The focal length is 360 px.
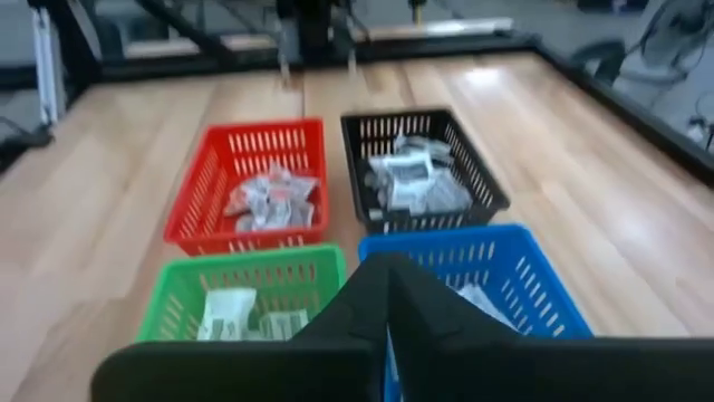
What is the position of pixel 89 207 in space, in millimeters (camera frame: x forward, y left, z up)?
(356, 263, -4)

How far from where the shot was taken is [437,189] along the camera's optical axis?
0.30 m

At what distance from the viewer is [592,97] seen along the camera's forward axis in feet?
1.58

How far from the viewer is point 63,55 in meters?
0.52

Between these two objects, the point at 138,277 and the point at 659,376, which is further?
the point at 138,277

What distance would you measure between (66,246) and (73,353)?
0.381 feet

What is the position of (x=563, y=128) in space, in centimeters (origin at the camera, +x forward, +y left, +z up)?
(43.5, -25.1, 8.9)

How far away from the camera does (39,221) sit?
34.3 cm

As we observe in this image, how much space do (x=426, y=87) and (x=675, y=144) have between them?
297 mm

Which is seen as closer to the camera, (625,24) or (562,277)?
(562,277)

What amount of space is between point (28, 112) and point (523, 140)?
0.66 m

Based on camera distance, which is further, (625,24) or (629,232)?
(625,24)

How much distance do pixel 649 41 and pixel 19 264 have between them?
3059 millimetres

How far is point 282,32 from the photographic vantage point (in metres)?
0.61

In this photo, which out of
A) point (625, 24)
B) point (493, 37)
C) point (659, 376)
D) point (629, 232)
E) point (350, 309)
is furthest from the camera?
point (625, 24)

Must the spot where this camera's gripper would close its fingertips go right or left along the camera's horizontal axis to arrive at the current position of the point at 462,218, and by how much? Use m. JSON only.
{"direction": "right", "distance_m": 0.069}

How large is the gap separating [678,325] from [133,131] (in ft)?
1.90

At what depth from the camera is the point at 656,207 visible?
332mm

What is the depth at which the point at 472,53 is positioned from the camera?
0.60 metres

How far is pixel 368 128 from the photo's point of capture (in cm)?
37.2

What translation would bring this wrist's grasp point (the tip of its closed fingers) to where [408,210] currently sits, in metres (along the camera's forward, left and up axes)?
(0.190, -0.033, 0.012)

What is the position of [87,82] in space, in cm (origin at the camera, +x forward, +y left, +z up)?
(55.8, 41.6, 18.8)

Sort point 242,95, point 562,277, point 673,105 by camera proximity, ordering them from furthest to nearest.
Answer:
1. point 673,105
2. point 242,95
3. point 562,277

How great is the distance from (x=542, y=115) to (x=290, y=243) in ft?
1.24

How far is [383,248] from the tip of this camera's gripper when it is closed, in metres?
0.13

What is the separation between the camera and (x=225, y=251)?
0.846 feet

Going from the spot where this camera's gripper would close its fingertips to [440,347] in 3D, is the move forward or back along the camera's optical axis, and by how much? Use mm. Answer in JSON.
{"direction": "back", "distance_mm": 49}
